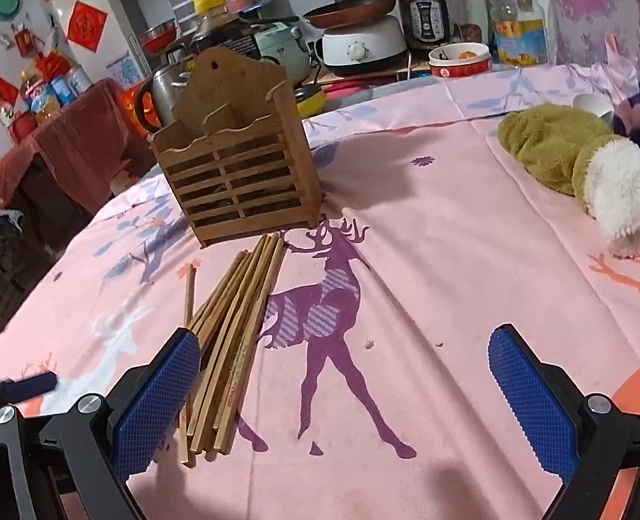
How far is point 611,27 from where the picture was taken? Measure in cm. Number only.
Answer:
30.8
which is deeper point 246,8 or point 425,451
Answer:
point 246,8
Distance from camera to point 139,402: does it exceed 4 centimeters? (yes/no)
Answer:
Yes.
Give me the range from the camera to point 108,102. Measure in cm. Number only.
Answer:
171.1
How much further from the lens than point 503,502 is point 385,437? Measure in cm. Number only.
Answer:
5.1
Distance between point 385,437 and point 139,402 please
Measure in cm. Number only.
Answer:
13.8
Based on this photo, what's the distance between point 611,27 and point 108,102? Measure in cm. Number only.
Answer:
233.9
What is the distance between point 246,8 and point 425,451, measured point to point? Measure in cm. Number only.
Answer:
222.9
